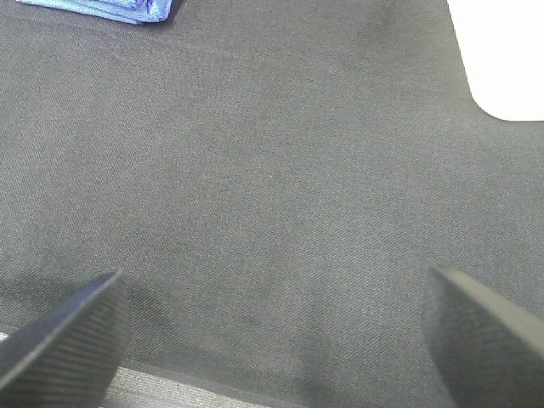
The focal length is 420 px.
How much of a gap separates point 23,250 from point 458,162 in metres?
0.33

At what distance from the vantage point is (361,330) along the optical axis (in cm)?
28.0

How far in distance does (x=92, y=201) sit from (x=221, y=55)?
170mm

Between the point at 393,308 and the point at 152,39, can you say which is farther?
the point at 152,39

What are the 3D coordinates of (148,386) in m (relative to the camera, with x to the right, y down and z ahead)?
(-0.076, 0.122, 0.265)

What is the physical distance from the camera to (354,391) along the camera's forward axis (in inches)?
10.38

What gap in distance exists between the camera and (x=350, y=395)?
10.34 inches

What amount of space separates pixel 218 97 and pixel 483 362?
1.022 feet

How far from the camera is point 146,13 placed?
401 millimetres

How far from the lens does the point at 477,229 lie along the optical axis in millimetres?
304

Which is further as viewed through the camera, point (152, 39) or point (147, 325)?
point (152, 39)

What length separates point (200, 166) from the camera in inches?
13.31

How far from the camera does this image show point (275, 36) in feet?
1.29

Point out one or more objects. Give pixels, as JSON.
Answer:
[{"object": "towel", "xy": [128, 11]}]

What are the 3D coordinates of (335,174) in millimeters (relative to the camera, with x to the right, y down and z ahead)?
(49, -11, 329)

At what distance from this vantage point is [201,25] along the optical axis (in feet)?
1.33

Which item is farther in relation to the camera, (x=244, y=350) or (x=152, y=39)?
(x=152, y=39)

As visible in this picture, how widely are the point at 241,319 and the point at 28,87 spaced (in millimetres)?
281
